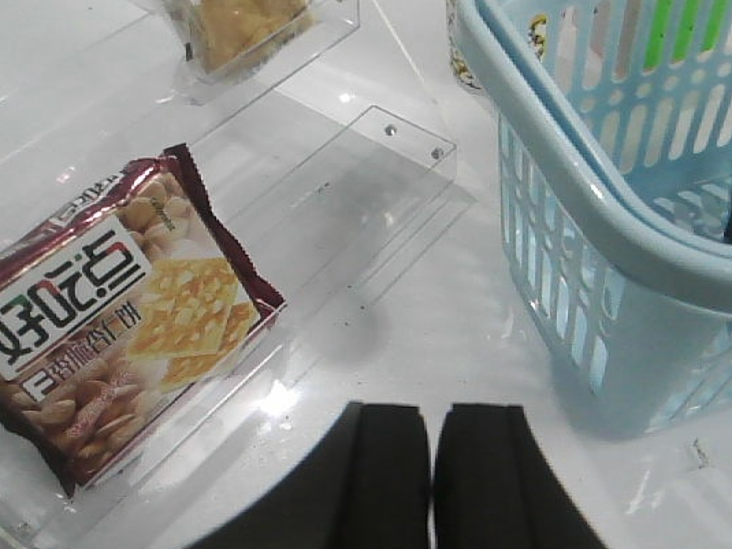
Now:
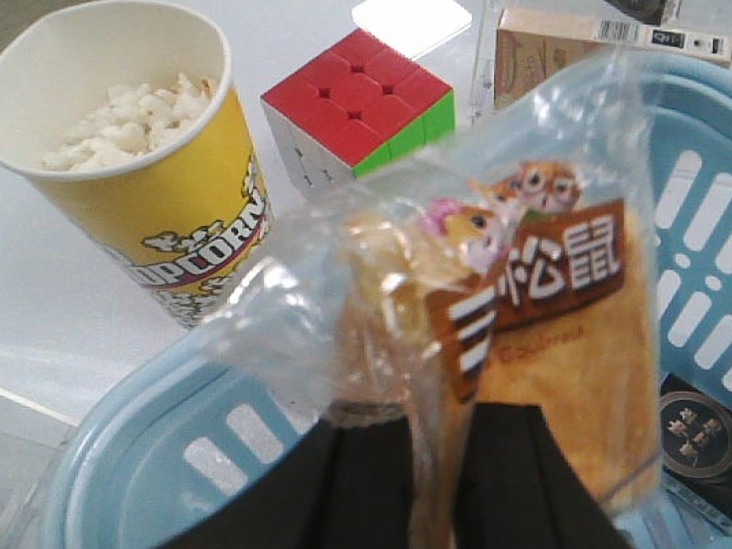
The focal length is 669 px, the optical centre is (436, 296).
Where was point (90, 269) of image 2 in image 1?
[402, 40]
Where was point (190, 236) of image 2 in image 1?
out of view
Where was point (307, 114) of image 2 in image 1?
out of view
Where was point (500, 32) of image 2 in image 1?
out of view
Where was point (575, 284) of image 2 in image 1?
out of view
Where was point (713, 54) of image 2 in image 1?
out of view
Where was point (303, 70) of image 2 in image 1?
out of view
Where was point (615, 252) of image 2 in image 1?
out of view
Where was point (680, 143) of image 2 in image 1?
out of view
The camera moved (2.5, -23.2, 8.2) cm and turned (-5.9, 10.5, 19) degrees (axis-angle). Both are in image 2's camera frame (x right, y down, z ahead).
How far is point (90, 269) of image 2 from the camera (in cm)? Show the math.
In image 1: (402, 40)
Lens distortion: small
With the camera's turn undone = (402, 40) rotated by (5.9, -10.5, -19) degrees = (172, -5)
Disparity in y = -5 − 269 = -274 px
Pixels from centre = -5 − 296 = -301 px
Depth = (focal length × move down − pixels from centre × move ahead) / disparity = (669 × (-23.2) − (-301) × 8.2) / (-274) = (-15520.8 − (-2468.2)) / (-274) = -13052.6 / (-274) = 47.6 cm
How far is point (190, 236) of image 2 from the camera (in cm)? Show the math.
In image 1: out of view, so can't triangulate
Depth ≈ 35.1 cm
